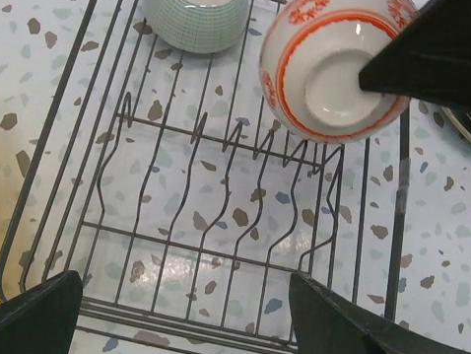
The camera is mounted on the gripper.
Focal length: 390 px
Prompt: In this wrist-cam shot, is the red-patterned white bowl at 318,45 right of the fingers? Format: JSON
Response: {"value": true}

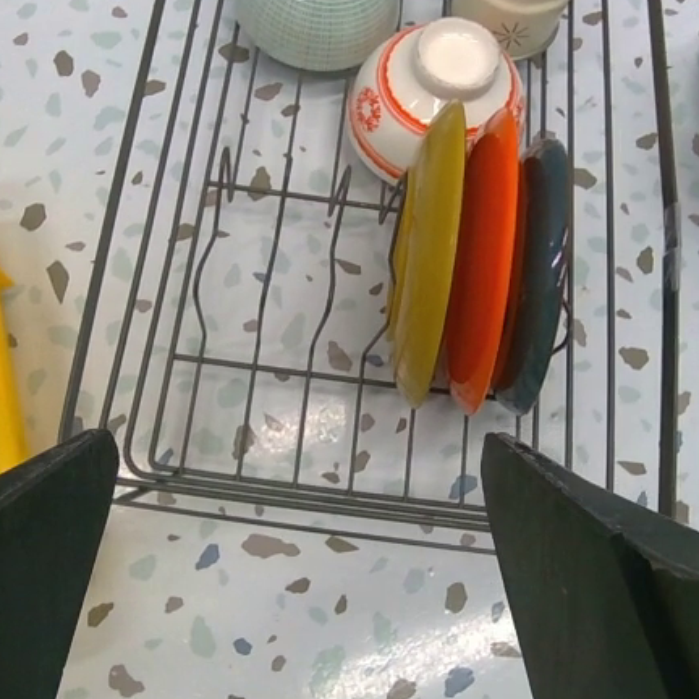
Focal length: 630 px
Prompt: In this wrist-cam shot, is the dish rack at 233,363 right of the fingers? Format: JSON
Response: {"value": false}

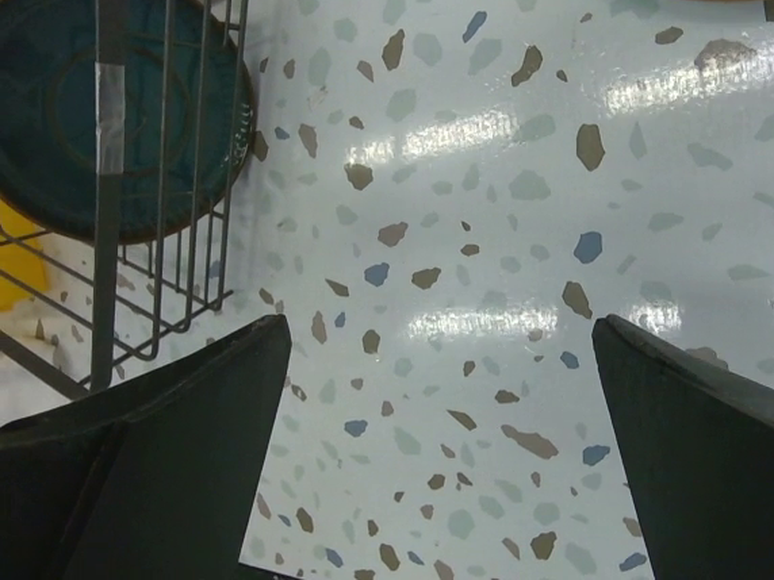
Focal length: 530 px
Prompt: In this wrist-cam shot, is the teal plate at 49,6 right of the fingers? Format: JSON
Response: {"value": false}

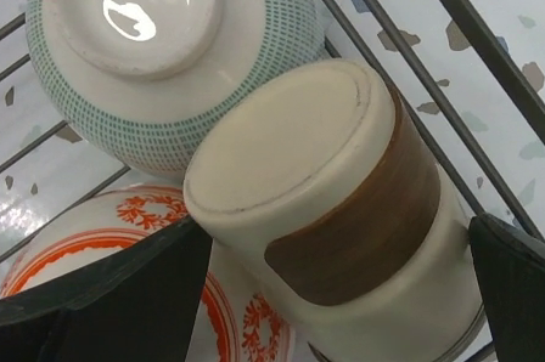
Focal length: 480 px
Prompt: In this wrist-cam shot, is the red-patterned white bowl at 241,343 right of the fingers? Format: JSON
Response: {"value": false}

